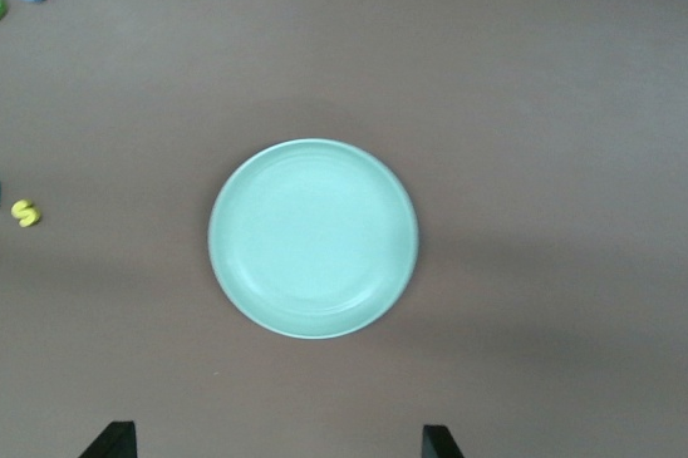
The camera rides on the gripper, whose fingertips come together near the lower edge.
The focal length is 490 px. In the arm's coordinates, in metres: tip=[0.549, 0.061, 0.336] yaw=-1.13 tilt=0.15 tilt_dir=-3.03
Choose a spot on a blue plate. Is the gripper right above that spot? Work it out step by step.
Blue plate: pixel (314, 231)
Going straight down, the gripper lands at: (317, 234)
Error right in the picture ≈ -0.003 m
Error up in the picture ≈ 0.004 m
Picture right, in the arm's axes = (cos(yaw), sin(yaw)) = (cos(-1.13), sin(-1.13)) = (0.427, -0.904)
Picture up, in the arm's axes = (-sin(yaw), cos(yaw)) = (0.904, 0.427)
Move = error right × picture right + error up × picture up = -0.003 × (0.427, -0.904) + 0.004 × (0.904, 0.427) = (0.002, 0.004) m
New position = tip + move = (0.549, 0.061) + (0.002, 0.004) = (0.551, 0.065) m
Length of the move = √(0.002² + 0.004²) = 0.004 m
Lined up (within 0.02 m)? 0.004 < 0.02, so yes
